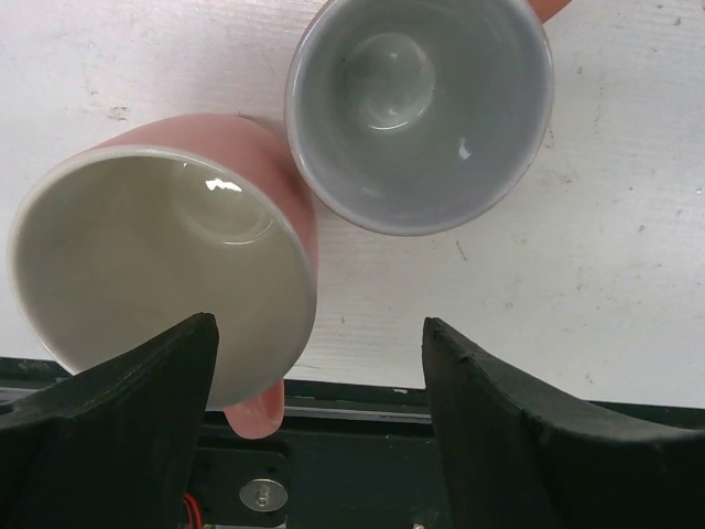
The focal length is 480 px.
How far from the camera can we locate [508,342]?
26.1 centimetres

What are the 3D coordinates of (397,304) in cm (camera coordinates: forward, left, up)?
(24.9, -2.3, -2.1)

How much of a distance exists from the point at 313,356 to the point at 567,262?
14.1 cm

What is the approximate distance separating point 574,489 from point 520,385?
0.038 m

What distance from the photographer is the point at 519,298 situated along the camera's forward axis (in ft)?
0.819

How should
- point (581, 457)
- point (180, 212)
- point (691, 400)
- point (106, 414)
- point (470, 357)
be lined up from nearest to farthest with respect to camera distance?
point (581, 457)
point (106, 414)
point (470, 357)
point (180, 212)
point (691, 400)

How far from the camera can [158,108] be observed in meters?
0.203

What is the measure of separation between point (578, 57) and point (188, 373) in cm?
19.5

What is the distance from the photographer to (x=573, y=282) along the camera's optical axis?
0.247 meters

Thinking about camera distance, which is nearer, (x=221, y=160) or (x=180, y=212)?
(x=221, y=160)

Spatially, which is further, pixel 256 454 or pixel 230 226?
pixel 256 454

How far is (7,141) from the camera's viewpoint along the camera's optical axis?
0.679 feet

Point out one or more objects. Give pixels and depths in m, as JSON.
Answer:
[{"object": "white table", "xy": [641, 220], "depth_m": 0.233}]

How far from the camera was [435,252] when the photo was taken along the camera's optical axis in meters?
0.237

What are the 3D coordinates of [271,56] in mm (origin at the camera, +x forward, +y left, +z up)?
(196, 34, 86)

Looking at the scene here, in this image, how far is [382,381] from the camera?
271mm

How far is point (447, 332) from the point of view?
126 mm

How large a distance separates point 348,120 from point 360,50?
0.028m
